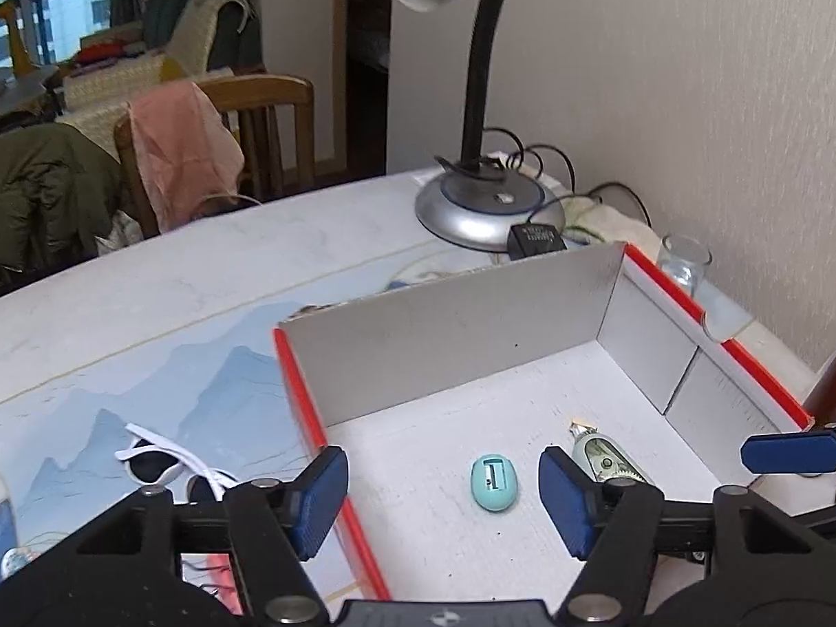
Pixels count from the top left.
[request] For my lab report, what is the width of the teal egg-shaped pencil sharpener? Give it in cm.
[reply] 3.3
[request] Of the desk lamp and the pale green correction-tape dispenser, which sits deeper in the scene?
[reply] desk lamp
